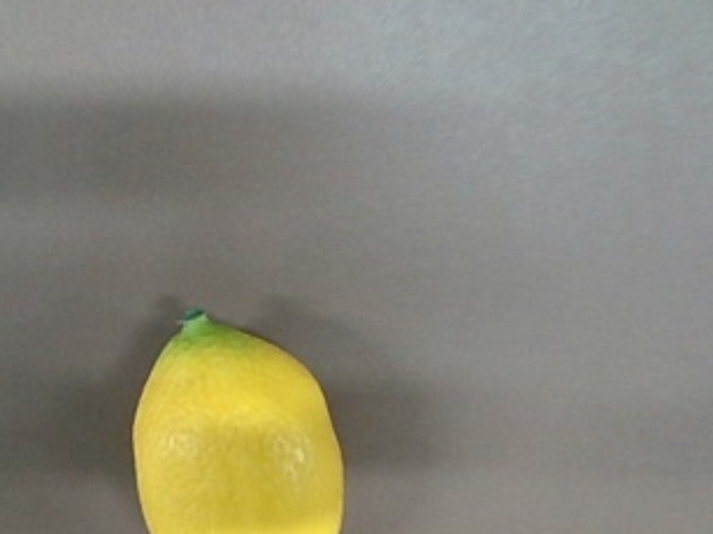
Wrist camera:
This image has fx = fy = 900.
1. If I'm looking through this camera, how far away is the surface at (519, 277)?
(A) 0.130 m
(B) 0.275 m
(B) 0.275 m
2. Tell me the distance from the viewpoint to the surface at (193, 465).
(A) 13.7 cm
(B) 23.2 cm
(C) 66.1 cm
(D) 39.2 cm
(B) 23.2 cm
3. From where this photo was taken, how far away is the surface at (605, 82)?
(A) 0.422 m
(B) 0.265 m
(B) 0.265 m
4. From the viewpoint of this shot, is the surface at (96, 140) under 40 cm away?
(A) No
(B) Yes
(B) Yes
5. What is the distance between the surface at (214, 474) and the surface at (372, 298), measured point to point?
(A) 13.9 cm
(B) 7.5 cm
(B) 7.5 cm
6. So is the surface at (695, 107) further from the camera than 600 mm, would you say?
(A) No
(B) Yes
(A) No
